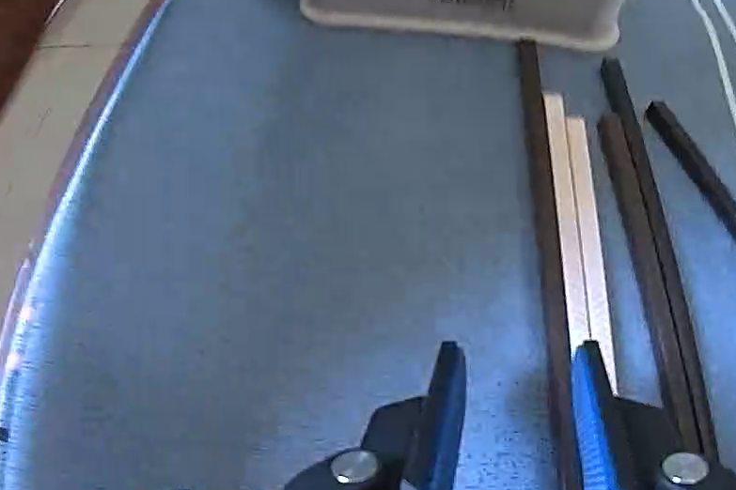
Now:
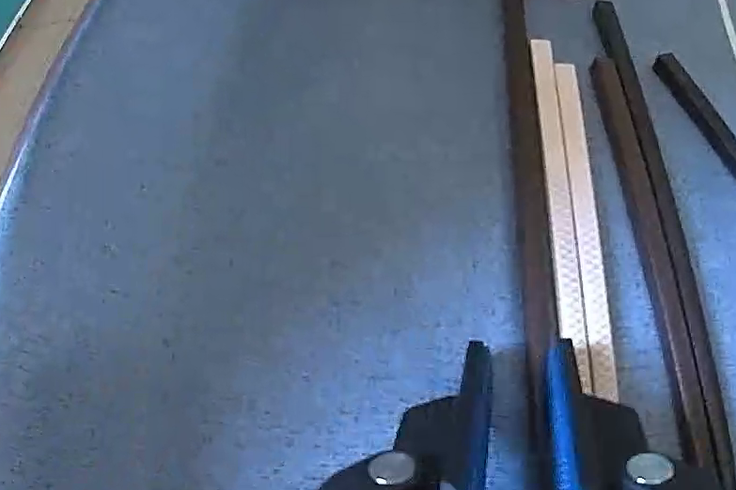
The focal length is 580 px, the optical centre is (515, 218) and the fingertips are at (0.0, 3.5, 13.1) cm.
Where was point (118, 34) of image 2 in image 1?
[161, 75]
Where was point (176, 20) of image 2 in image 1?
[213, 63]
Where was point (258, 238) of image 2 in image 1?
[289, 271]
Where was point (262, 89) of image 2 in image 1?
[297, 134]
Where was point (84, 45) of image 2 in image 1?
[131, 86]
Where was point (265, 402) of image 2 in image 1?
[304, 417]
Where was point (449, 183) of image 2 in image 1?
[468, 226]
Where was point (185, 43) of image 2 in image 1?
[221, 86]
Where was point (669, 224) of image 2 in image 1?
[666, 264]
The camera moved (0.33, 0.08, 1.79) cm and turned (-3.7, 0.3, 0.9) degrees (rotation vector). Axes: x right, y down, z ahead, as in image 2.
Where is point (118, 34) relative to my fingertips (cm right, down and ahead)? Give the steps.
Same point in image 1: (161, 75)
Lens distortion: too large to triangulate
Estimated depth ≈ 13.9 cm
Right of the camera ≈ -12.1 cm
Down from the camera ≈ -5.6 cm
From the fingertips = (right, down, depth) − fingertips = (-12.1, -5.6, 13.9) − (0.0, 3.5, 13.1) = (-12.1, -9.1, 0.8) cm
Would closing now pinch that exact spot? no
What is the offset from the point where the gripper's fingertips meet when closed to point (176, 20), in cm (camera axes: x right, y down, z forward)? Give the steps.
Same point in image 1: (213, 63)
Lens distortion: too large to triangulate
Estimated depth ≈ 15.7 cm
Right of the camera ≈ -11.1 cm
Down from the camera ≈ -6.5 cm
From the fingertips = (right, down, depth) − fingertips = (-11.1, -6.5, 15.7) − (0.0, 3.5, 13.1) = (-11.1, -10.0, 2.6) cm
Would closing now pinch that exact spot? no
